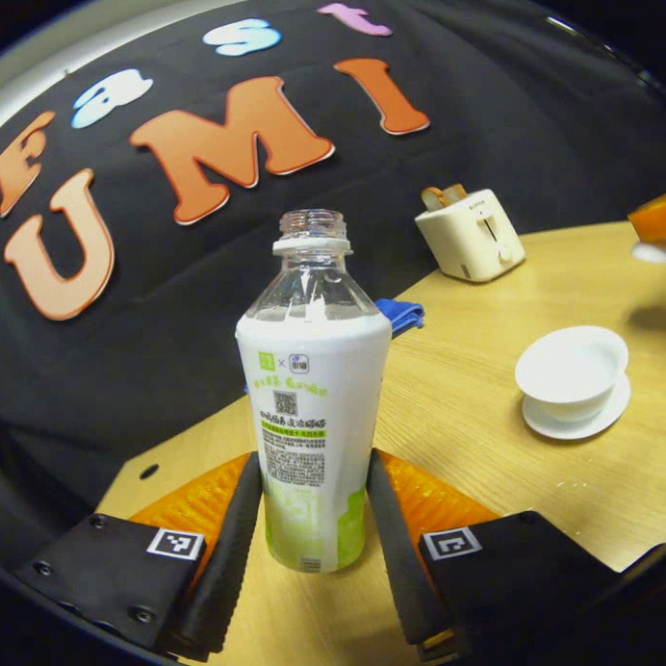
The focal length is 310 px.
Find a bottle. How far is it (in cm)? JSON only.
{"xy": [314, 397], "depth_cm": 10.0}
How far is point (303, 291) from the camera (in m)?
0.107
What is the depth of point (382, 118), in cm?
50.5
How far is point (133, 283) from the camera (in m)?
0.531
